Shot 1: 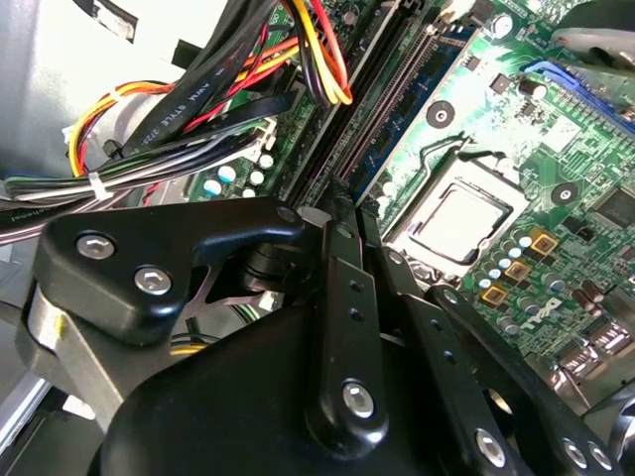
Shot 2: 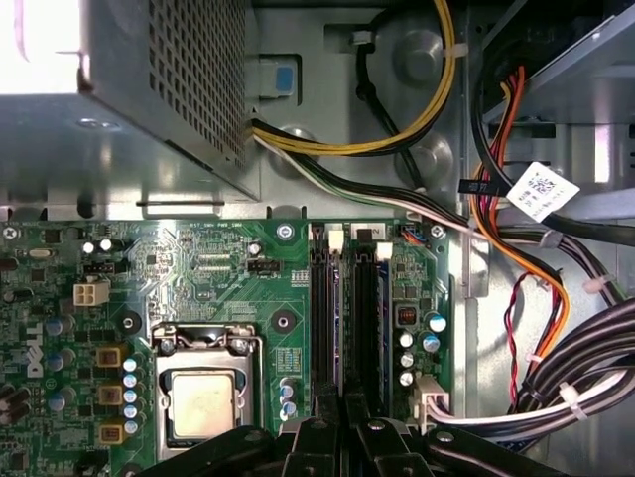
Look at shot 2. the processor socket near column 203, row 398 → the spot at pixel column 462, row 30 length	21.7 centimeters
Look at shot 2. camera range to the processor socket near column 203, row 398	18.3 centimeters
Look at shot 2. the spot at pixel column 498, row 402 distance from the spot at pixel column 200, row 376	15.0 centimeters
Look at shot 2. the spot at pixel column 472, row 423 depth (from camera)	14.3 centimeters
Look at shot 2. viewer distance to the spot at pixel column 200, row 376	18.3 centimeters
